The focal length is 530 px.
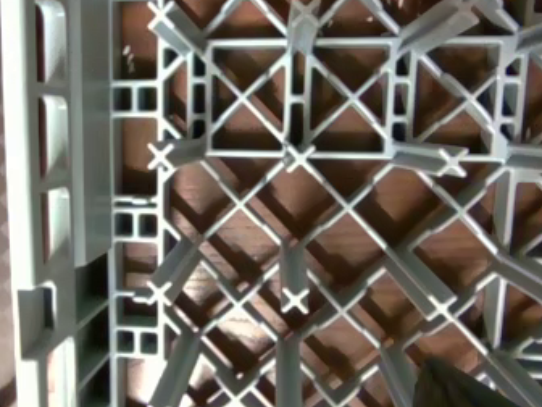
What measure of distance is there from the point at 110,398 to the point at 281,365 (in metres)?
0.102

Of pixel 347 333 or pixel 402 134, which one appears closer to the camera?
pixel 402 134

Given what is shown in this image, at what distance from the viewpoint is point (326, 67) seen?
267 millimetres

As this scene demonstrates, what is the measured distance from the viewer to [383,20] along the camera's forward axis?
263mm

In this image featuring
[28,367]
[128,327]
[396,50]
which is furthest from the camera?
[128,327]

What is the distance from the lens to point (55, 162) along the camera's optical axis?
0.216m

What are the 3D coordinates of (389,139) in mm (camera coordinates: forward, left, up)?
(268, -57, 31)

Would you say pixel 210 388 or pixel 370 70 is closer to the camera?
pixel 370 70

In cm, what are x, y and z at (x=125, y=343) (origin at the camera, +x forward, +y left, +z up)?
(28.8, 8.3, -8.0)

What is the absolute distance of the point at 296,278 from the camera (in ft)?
0.839

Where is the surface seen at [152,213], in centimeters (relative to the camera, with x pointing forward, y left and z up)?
(27.6, 6.4, -0.6)

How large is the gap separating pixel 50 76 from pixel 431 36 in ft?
0.513

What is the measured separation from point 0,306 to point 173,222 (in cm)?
12.3

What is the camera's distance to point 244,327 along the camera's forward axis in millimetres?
298

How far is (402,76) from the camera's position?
26.6 centimetres

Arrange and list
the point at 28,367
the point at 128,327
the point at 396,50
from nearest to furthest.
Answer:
1. the point at 28,367
2. the point at 396,50
3. the point at 128,327

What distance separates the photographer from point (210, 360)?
29.1cm

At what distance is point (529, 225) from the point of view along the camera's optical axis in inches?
11.11

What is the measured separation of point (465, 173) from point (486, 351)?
0.093m

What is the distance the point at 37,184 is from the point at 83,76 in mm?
64

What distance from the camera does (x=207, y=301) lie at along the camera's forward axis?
0.966 ft

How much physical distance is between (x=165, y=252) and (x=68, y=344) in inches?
2.87

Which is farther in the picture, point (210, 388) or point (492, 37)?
point (210, 388)
